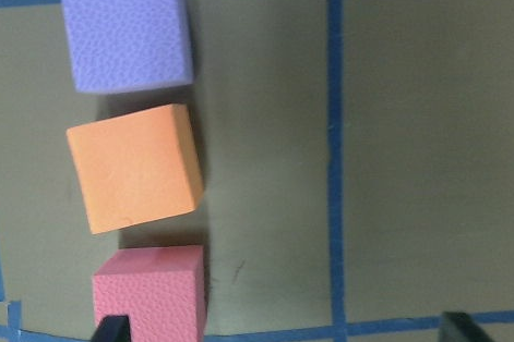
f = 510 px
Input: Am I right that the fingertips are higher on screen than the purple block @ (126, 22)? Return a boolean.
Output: false
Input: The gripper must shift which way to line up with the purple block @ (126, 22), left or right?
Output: left
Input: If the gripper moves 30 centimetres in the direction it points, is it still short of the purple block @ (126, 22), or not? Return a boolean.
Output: false
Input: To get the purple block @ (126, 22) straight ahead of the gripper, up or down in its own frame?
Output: up
